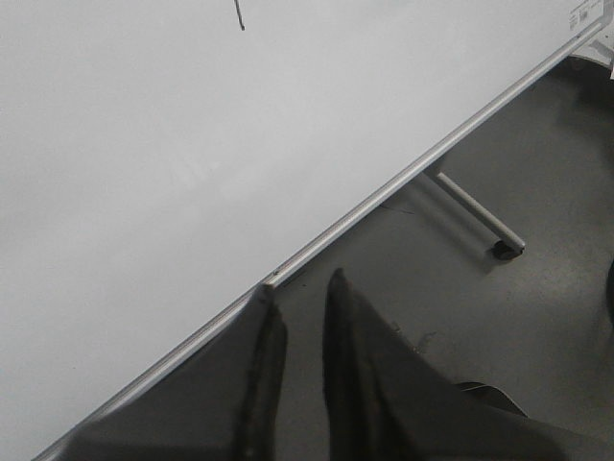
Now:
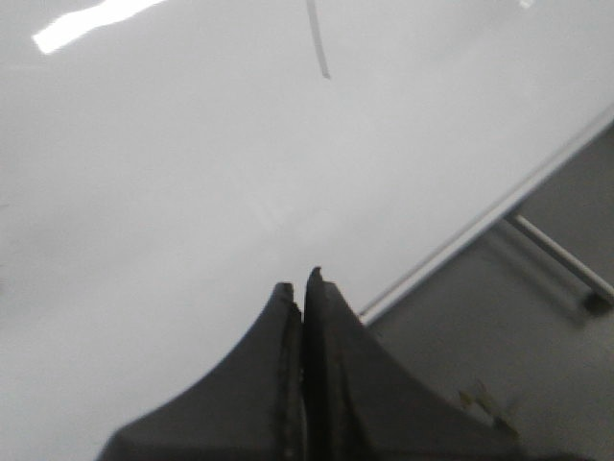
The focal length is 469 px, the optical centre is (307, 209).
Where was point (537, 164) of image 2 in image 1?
[454, 124]
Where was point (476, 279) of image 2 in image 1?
[397, 230]
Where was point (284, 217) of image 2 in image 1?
[199, 177]
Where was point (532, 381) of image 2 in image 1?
[443, 322]
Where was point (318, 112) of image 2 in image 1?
[235, 66]
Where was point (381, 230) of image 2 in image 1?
[301, 190]
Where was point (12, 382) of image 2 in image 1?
out of view
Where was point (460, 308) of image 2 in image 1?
[381, 257]
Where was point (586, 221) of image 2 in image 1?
[498, 174]
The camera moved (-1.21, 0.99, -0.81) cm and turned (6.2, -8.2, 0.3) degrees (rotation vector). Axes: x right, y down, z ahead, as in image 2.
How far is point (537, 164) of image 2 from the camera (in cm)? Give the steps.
Match in image 1: (454, 124)
Lens distortion: small
Corrected for the turn = (454, 124) rotated by (-6.2, 8.2, -0.3) degrees = (529, 171)
Disparity in x = 529 − 537 = -8 px, too small to triangulate
Estimated depth ≈ 53.9 cm
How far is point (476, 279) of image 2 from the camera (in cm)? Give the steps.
Match in image 1: (397, 230)
Lens distortion: small
Corrected for the turn = (397, 230) rotated by (-6.2, 8.2, -0.3) degrees = (471, 283)
Disparity in x = 471 − 476 = -5 px, too small to triangulate
Estimated depth ≈ 126.9 cm
